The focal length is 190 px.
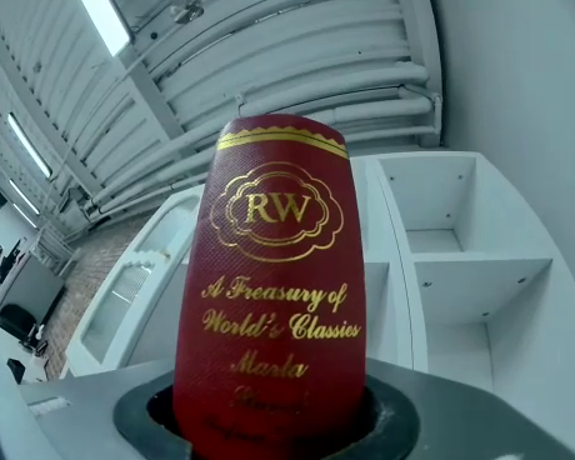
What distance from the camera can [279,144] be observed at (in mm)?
75

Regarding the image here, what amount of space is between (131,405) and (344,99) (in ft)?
4.927

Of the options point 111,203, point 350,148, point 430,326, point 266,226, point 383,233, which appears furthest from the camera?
point 111,203

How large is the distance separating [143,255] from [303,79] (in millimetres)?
1387

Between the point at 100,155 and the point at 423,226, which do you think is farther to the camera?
the point at 100,155

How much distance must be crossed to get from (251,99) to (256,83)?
12.1 cm

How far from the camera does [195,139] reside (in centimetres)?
111.4

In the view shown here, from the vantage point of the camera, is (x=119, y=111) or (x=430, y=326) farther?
(x=119, y=111)

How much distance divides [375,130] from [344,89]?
28.3 centimetres

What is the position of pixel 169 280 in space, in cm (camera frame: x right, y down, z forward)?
(-23.7, 9.8, 32.7)

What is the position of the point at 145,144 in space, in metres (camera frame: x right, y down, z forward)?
(-1.445, -0.947, 1.606)

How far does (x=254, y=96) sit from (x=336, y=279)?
61.19 inches

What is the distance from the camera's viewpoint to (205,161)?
1.237m

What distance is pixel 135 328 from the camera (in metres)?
0.240

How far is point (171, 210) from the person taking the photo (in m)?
0.579

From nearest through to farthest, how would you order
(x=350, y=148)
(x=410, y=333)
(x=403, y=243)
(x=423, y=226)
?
(x=410, y=333) → (x=403, y=243) → (x=423, y=226) → (x=350, y=148)

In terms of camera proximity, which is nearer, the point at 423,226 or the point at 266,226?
the point at 266,226

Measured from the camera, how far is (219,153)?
79mm

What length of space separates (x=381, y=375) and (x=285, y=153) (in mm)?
97

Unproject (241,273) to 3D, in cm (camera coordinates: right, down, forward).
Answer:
(-1.4, 1.3, 5.6)

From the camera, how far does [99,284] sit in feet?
3.342

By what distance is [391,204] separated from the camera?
1.045 ft

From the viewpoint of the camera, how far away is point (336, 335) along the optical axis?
5.6 cm
